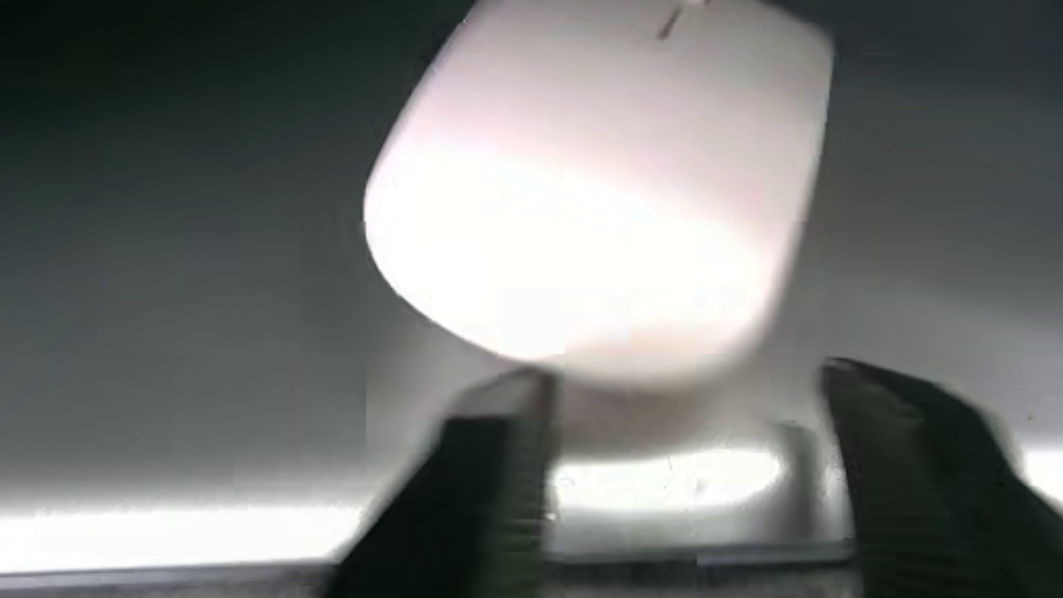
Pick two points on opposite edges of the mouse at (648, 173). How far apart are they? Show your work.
Real span ~ 5.3 cm
Endpoints: (405, 106), (804, 216)
Span in the image = sqrt((804 - 405)**2 + (216 - 106)**2) = 414 px
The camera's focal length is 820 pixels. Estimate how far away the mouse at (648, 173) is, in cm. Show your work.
Distance from the camera = focal length * real span / span in the image = 820 * 5.3 / 414 = 10.5 cm
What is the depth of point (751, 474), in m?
0.116
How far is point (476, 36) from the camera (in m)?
0.112
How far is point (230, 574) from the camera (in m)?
0.104
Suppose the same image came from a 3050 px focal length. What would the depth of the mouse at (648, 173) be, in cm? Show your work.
Distance from the camera = focal length * real span / span in the image = 3050 * 5.3 / 414 = 39.0 cm
